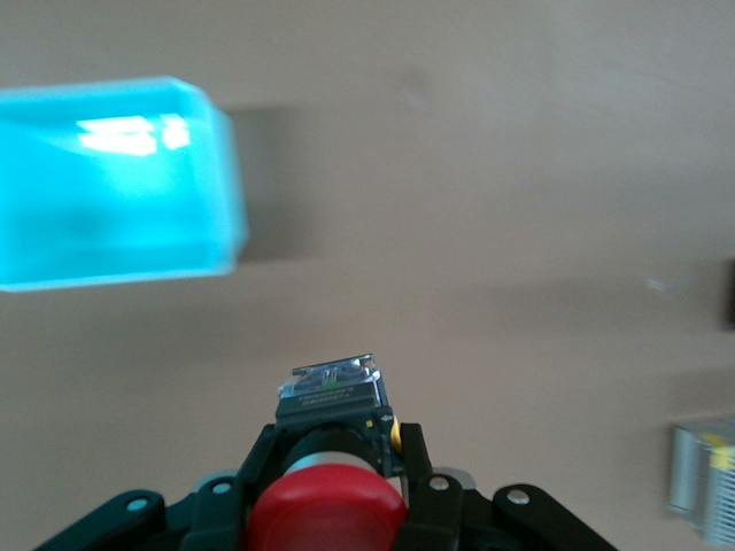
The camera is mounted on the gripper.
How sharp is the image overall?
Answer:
Rather blurry and grainy
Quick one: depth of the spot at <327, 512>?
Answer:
around 100 millimetres
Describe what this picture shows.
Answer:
A black gripper with a red rounded part holds a small device with a clear cover above a plain beige-grey surface, with a bright cyan bin at the upper left and a pale slatted object at the lower right.
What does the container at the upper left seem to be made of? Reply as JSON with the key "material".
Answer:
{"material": "plastic"}
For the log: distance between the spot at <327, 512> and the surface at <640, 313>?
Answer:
around 349 millimetres
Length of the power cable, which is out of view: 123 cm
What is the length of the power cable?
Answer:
The power cable is 123 cm long.
